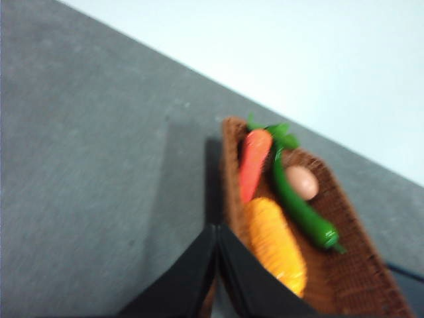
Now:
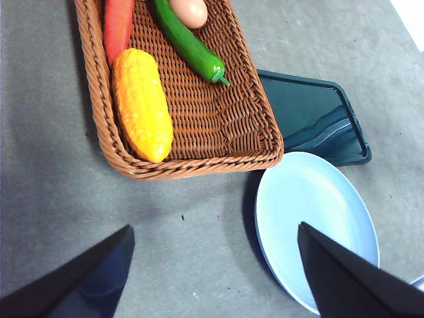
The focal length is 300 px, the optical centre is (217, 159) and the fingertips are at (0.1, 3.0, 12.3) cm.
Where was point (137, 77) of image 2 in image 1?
[270, 218]
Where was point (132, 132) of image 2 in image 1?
[267, 264]
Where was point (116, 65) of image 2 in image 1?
[248, 208]
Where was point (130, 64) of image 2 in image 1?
[261, 208]
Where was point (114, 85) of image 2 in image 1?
[246, 222]
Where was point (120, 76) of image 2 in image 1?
[251, 216]
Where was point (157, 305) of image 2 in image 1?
out of view
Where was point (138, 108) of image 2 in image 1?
[272, 243]
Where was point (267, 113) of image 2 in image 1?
[390, 289]
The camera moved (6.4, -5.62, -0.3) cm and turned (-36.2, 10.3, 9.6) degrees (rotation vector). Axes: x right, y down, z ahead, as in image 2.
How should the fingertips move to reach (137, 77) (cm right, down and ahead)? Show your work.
Match in image 1: (270, 218)
Lens distortion: small
With the camera's turn undone = (270, 218) rotated by (36.2, -10.3, -9.6) degrees = (209, 14)
Disparity in x = 209 − 137 = 72 px
Pixels from centre = 209 − 217 = -8 px
Depth = (focal length × move right − pixels from centre × move ahead) ÷ disparity = (300 × 6.4 − (-8) × (-0.3)) ÷ 72 = (1920 − 2.4) ÷ 72 = 1917.6 ÷ 72 = 26.6 cm
Right of the camera = (x − centre x) × depth ÷ focal length = (137 − 217) × 26.6 ÷ 300 = -7.1 cm
Down from the camera = (y − centre y) × depth ÷ focal length = (77 − 159) × 26.6 ÷ 300 = -7.3 cm
Offset = (right, down, depth) − fingertips = (-7.1, -7.3, 26.6) − (0.1, 3.0, 12.3) = (-7.2, -10.3, 14.3) cm
Between the fingers? no
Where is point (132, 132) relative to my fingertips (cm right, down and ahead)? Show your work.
Match in image 1: (267, 264)
Lens distortion: small
With the camera's turn undone = (267, 264) rotated by (36.2, -10.3, -9.6) degrees = (211, 63)
Disparity in x = 211 − 132 = 79 px
Pixels from centre = 211 − 217 = -6 px
Depth = (focal length × move right − pixels from centre × move ahead) ÷ disparity = (300 × 6.4 − (-6) × (-0.3)) ÷ 79 = (1920 − 1.8) ÷ 79 = 1918.2 ÷ 79 = 24.3 cm
Right of the camera = (x − centre x) × depth ÷ focal length = (132 − 217) × 24.3 ÷ 300 = -6.9 cm
Down from the camera = (y − centre y) × depth ÷ focal length = (132 − 159) × 24.3 ÷ 300 = -2.2 cm
Offset = (right, down, depth) − fingertips = (-6.9, -2.2, 24.3) − (0.1, 3.0, 12.3) = (-7.0, -5.2, 12.0) cm
Between the fingers? no
